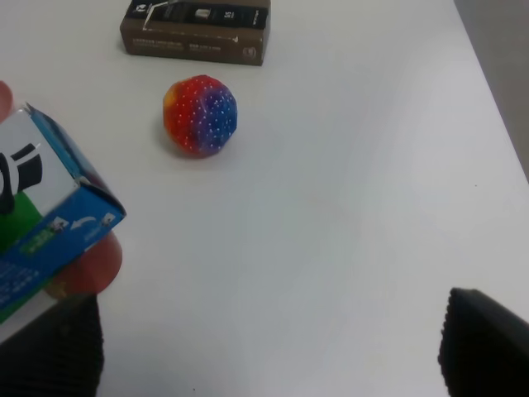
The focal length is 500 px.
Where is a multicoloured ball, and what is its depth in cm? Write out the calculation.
Pixel: (200, 116)
Endpoints: (200, 75), (200, 157)
Size in the image = 157 - 75 = 82 px
True size ≈ 5.9 cm
Depth = focal length · true size / size in the image = 500 · 5.9 / 82 = 36.0 cm
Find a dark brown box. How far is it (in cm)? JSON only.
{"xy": [195, 31], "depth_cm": 42.3}
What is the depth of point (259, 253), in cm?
33.1
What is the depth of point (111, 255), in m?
0.304
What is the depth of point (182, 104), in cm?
34.6
